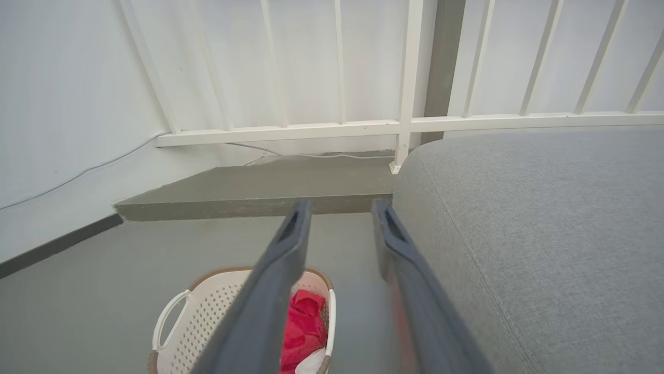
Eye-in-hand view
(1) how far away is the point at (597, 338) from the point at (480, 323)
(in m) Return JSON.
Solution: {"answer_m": 0.087}
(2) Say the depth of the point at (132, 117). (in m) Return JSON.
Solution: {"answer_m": 0.811}
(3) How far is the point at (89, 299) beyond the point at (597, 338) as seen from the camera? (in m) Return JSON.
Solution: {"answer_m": 0.448}
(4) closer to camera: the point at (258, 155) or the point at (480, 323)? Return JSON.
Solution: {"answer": "point at (480, 323)"}
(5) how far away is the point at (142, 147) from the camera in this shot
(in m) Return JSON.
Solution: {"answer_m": 0.862}
